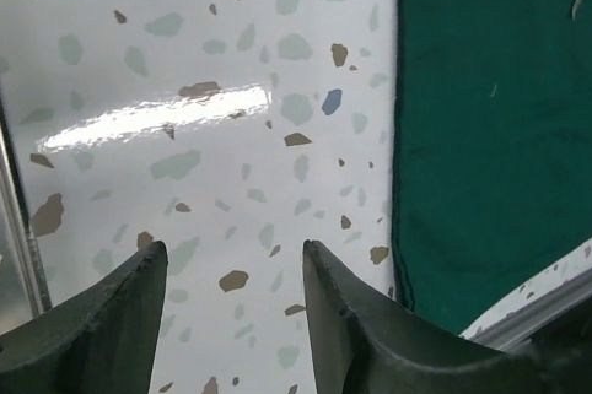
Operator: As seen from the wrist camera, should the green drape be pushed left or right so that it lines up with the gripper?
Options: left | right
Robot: left
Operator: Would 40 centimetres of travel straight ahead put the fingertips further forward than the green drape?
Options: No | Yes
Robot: Yes
